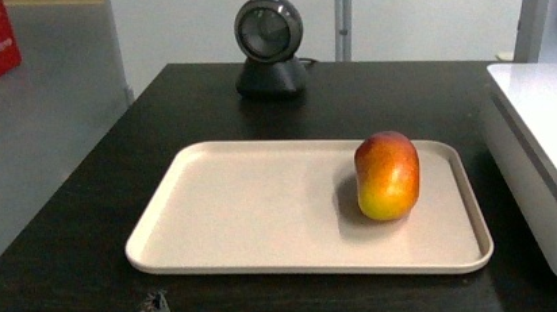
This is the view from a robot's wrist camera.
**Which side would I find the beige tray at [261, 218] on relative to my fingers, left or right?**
left

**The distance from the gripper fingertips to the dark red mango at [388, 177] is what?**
approx. 37.4 cm

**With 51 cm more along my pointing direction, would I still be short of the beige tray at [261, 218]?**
no

